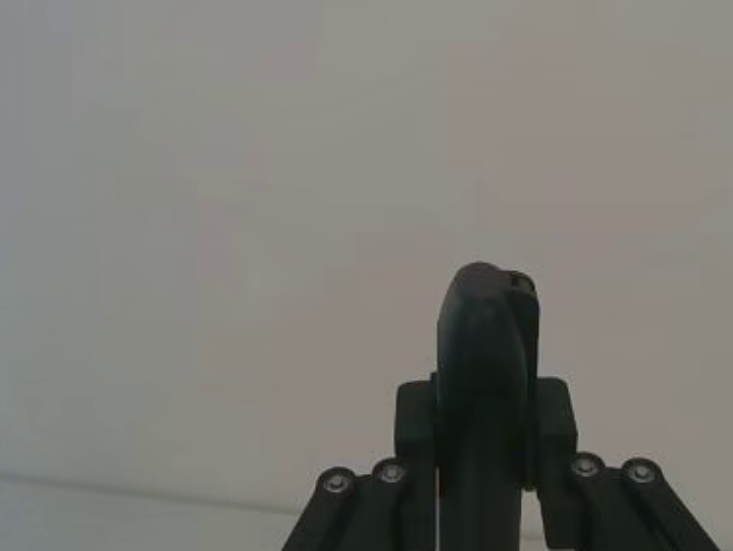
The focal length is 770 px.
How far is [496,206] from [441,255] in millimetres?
53

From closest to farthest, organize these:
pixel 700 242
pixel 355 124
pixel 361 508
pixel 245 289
pixel 361 508
pixel 700 242
pixel 355 124
pixel 245 289

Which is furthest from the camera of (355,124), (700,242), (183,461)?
(183,461)

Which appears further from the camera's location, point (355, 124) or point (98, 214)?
point (98, 214)

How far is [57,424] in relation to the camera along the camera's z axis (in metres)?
0.733

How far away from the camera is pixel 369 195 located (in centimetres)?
53.3

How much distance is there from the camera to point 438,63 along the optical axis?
1.595 feet

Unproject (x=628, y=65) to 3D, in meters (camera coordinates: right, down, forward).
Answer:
(0.155, -0.125, 0.440)

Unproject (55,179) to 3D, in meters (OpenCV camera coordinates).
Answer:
(-0.246, -0.077, 0.643)

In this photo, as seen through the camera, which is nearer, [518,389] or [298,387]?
[518,389]

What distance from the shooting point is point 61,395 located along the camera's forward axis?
718mm

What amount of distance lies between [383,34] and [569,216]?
0.167 meters

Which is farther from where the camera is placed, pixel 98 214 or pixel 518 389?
pixel 98 214

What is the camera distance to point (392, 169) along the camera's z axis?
0.521 m

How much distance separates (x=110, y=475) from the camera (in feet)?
2.388

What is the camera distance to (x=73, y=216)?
0.647 meters

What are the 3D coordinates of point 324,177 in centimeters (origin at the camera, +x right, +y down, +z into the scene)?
(-2.8, -6.9, 54.3)

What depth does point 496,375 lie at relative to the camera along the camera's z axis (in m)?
0.153

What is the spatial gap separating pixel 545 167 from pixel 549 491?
35.5 centimetres

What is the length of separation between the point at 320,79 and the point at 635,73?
0.207 m

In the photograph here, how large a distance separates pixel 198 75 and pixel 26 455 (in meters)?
0.423

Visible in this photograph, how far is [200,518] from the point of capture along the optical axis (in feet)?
2.082

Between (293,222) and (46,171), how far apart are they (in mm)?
222
